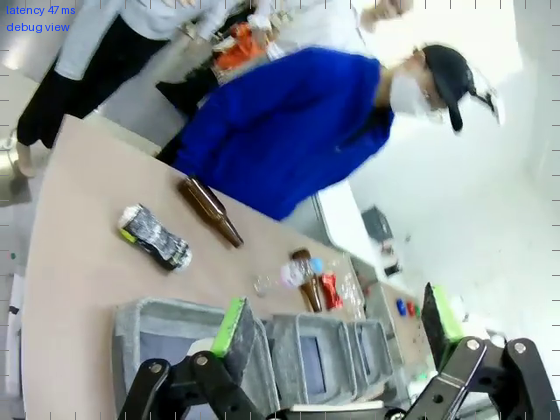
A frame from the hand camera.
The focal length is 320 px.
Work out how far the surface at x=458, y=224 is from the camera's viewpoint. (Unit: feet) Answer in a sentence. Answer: That's 9.8 feet.
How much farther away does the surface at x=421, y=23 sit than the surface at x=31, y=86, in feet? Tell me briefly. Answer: Roughly 0.9 feet.
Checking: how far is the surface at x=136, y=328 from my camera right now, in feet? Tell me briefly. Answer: Roughly 1.2 feet.
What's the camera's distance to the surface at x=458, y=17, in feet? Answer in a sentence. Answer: The depth is 4.8 feet.
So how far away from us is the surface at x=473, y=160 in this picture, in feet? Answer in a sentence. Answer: Its depth is about 8.4 feet.
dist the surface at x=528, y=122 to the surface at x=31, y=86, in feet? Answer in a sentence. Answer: My estimate is 12.6 feet.
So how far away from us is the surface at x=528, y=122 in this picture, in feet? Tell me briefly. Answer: Looks like 7.5 feet.
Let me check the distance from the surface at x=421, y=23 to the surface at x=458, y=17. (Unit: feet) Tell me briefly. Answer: About 1.0 feet apart.
